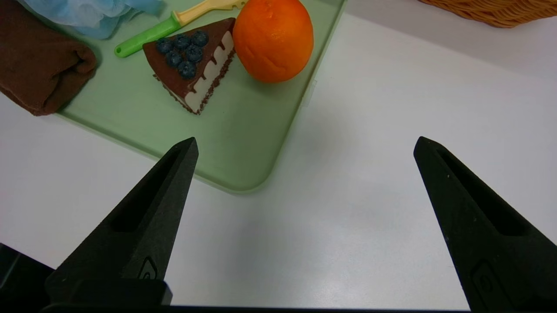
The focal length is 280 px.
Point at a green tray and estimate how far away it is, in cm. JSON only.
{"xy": [122, 107], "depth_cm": 30.0}
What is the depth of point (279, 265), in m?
0.272
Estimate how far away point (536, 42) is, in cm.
29.4
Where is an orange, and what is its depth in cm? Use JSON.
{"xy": [273, 27], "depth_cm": 22.7}
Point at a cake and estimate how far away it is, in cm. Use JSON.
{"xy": [188, 57], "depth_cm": 25.2}
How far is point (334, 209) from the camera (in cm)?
27.8
